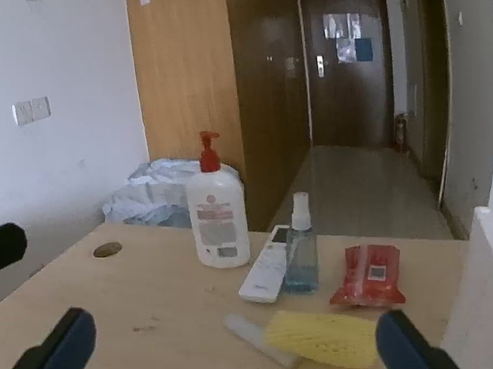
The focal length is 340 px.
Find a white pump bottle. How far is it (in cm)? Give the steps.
Location: (217, 225)
Opposite edges: (187, 203), (244, 196)
Span in pixels = √((244 − 187)² + (203 − 196)²) = 57 px
Physical span ≈ 7.9 cm
Depth = focal length × physical span / span in pixels = 340 × 7.9 / 57 = 47.1 cm
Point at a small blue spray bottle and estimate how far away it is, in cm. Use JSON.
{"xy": [300, 253], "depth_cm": 39.3}
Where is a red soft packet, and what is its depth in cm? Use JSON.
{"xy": [369, 274], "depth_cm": 36.7}
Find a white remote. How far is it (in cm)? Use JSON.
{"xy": [265, 263], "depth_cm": 45.1}
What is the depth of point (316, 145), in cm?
394.4
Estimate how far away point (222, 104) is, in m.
1.608
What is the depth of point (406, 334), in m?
0.084
